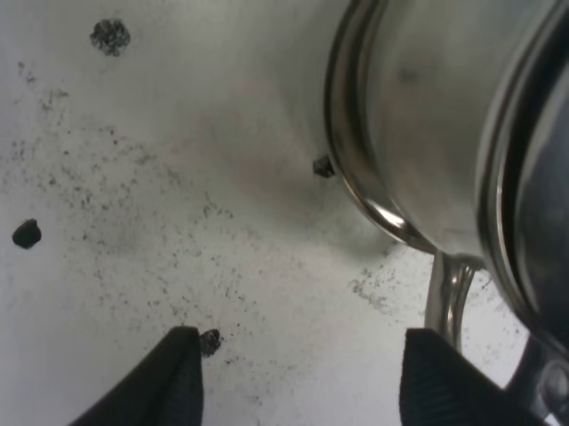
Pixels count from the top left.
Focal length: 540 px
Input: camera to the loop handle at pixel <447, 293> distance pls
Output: Estimated at 0.170 m.
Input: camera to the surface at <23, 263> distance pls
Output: Estimated at 0.161 m.
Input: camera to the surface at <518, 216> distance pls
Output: Estimated at 0.069 m.
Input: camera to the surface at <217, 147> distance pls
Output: Estimated at 0.153 m.
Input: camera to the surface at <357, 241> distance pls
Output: Estimated at 0.166 m.
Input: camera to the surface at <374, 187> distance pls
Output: Estimated at 0.156 m.
